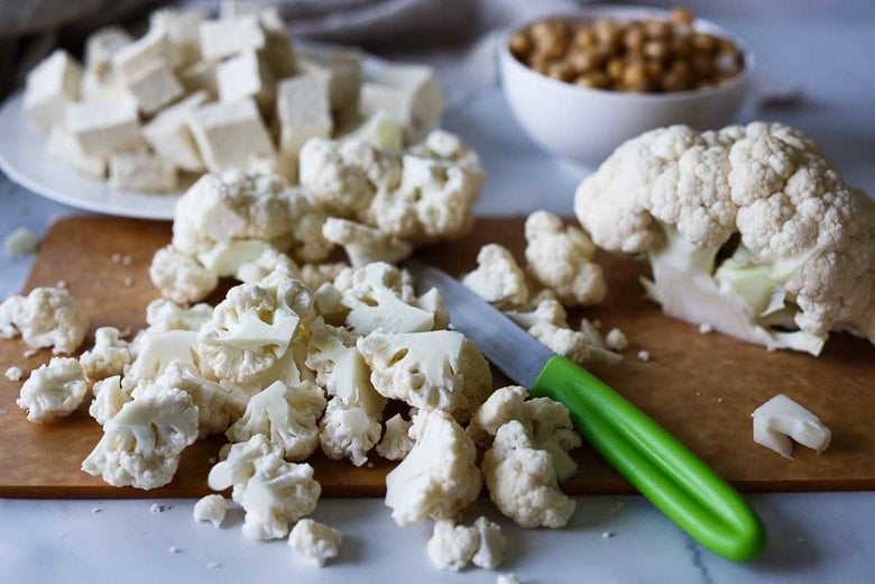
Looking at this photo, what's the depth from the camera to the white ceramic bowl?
621 millimetres
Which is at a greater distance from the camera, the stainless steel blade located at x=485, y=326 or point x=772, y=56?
point x=772, y=56
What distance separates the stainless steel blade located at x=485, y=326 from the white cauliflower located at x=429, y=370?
56 millimetres
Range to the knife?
477 millimetres
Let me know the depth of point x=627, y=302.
566 millimetres
